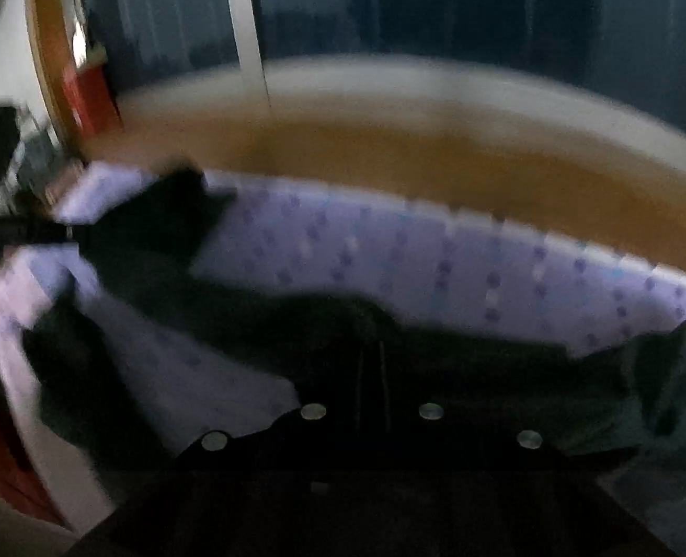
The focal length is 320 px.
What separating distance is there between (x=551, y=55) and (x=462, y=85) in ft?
0.358

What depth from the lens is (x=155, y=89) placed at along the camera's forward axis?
0.503 m

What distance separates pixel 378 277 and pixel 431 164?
0.396 ft

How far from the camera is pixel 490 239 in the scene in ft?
0.812

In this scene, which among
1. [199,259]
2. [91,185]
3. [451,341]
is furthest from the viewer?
[91,185]

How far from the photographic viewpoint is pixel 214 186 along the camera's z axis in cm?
36.0

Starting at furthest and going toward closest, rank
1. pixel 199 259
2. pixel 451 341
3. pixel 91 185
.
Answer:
1. pixel 91 185
2. pixel 199 259
3. pixel 451 341

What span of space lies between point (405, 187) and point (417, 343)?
16.8 cm

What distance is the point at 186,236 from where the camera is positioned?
0.298 meters

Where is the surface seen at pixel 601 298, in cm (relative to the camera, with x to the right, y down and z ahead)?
(20.3, 1.8, 19.2)

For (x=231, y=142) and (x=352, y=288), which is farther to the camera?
(x=231, y=142)

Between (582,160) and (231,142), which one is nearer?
(582,160)

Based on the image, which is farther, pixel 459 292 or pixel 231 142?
pixel 231 142

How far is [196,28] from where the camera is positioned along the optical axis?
36.8 cm

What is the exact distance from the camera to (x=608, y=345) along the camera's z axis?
0.547 feet

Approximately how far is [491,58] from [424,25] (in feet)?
0.264

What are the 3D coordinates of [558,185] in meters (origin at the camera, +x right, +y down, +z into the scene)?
(0.186, -0.080, 0.224)

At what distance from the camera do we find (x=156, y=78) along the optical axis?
48.2 centimetres

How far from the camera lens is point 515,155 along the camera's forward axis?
0.234m

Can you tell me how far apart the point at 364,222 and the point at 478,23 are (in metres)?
0.247

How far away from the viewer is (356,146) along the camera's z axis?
0.956 ft

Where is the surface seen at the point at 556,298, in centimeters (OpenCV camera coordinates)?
(15.8, 1.7, 20.1)

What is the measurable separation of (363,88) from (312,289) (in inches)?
10.29
